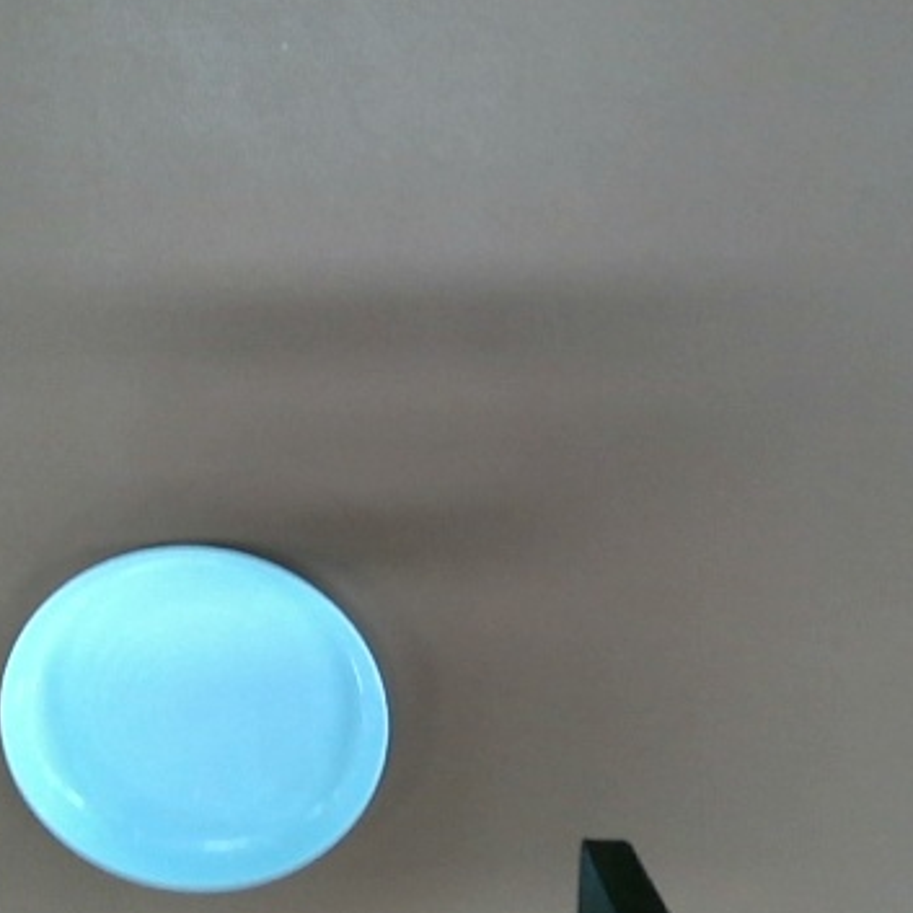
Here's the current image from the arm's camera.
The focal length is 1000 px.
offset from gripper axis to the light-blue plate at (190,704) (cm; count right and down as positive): [-7.0, 7.8]
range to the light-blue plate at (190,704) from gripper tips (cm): 33.8
